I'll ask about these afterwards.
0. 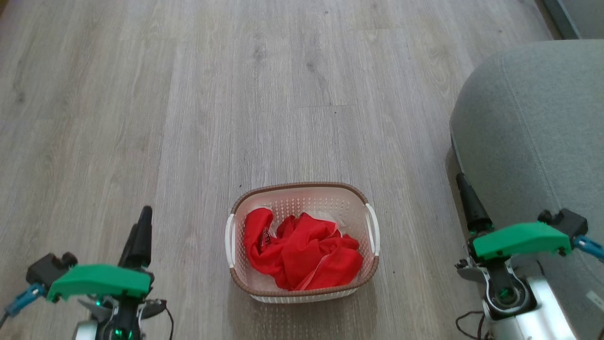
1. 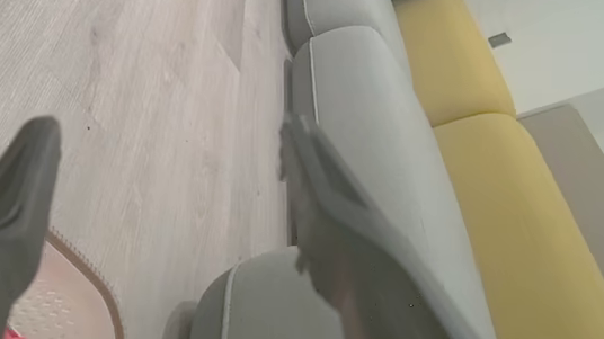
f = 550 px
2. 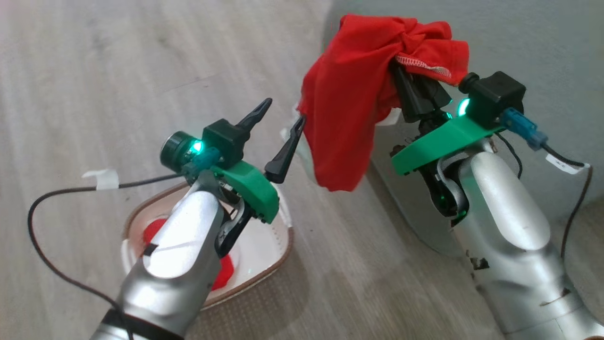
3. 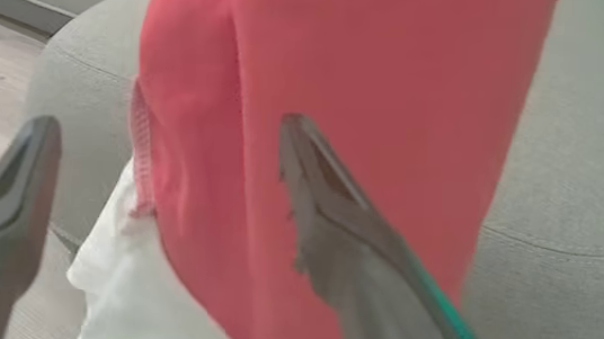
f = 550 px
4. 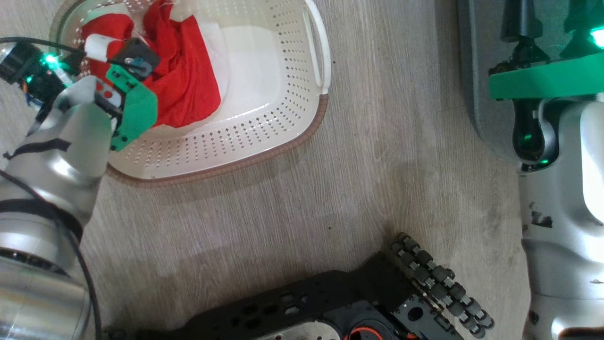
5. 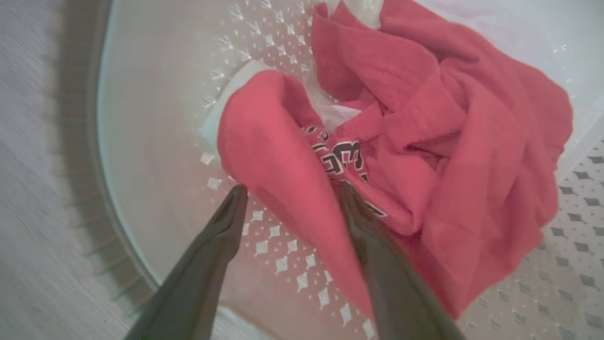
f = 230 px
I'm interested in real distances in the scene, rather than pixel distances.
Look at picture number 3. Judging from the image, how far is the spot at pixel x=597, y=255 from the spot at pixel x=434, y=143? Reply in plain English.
Roughly 0.32 meters in a straight line.
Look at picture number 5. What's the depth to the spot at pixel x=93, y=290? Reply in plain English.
0.35 meters.
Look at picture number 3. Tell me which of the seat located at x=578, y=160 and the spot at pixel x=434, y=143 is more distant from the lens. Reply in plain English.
It's the seat located at x=578, y=160.
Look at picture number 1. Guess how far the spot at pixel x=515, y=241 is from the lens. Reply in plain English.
Approximately 1.96 meters.
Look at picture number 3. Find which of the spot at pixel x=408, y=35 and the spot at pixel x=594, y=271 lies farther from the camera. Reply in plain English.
The spot at pixel x=594, y=271 is the farther one.
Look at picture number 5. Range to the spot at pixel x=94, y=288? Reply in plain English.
Maybe 0.35 meters.
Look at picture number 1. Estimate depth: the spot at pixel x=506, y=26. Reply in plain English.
The spot at pixel x=506, y=26 sits about 3.12 meters away.
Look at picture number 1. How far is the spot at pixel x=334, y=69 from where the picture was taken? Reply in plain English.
Its depth is about 1.87 meters.
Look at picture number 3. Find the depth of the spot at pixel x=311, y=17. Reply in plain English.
Approximately 0.14 meters.
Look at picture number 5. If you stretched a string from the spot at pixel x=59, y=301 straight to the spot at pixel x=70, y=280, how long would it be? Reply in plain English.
Estimated: 0.08 meters.
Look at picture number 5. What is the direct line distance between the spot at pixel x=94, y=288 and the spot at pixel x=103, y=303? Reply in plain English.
Roughly 0.03 meters.
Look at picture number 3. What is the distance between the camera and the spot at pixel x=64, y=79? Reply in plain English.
Roughly 0.53 meters.
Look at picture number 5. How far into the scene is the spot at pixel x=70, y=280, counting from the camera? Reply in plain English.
0.36 meters, roughly.
